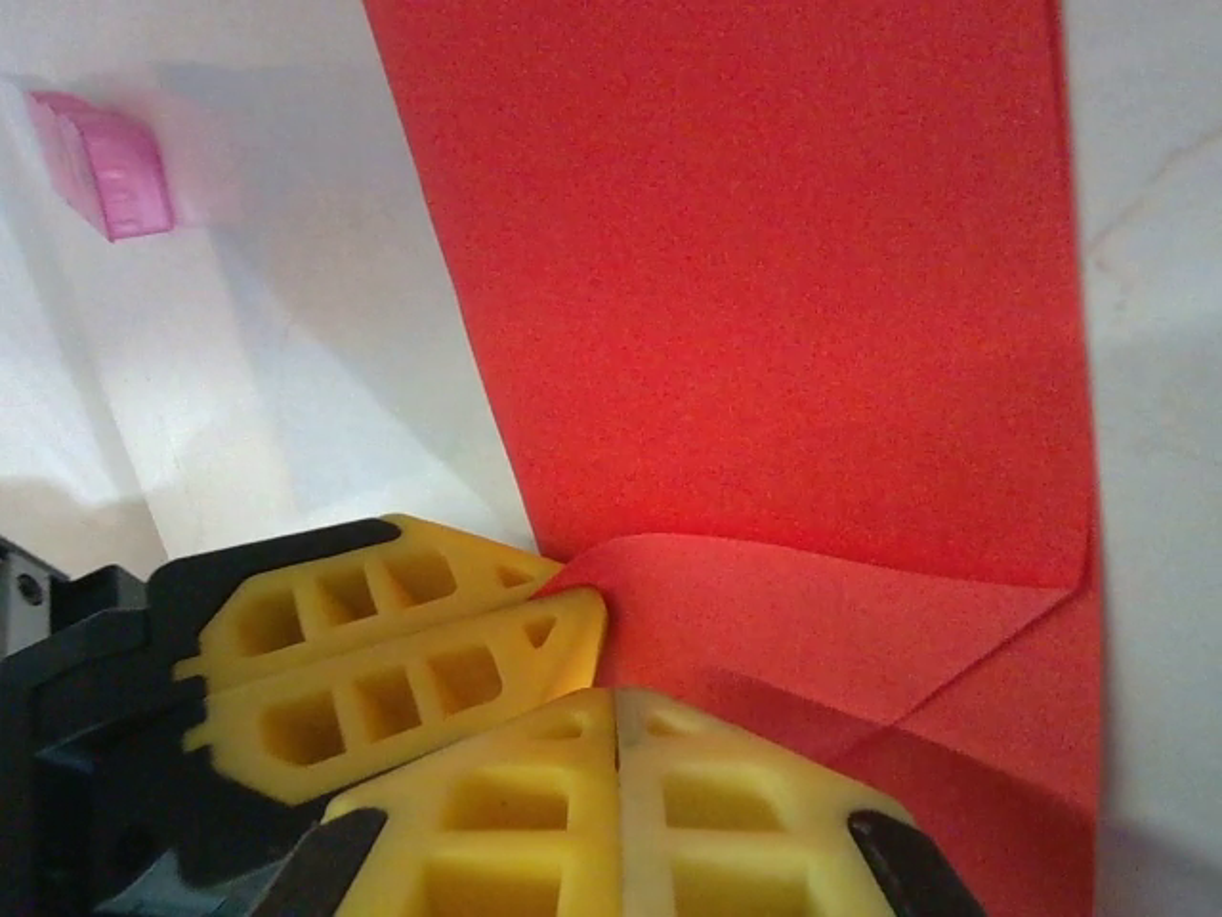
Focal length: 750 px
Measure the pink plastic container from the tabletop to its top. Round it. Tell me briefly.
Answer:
The pink plastic container rises 0.02m from the tabletop.
